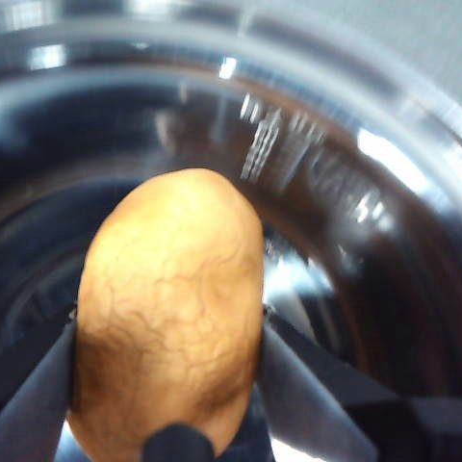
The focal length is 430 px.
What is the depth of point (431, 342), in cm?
12.9
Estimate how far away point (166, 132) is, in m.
0.15
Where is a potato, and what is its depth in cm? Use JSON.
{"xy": [169, 313], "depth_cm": 9.4}
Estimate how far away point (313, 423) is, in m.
0.09
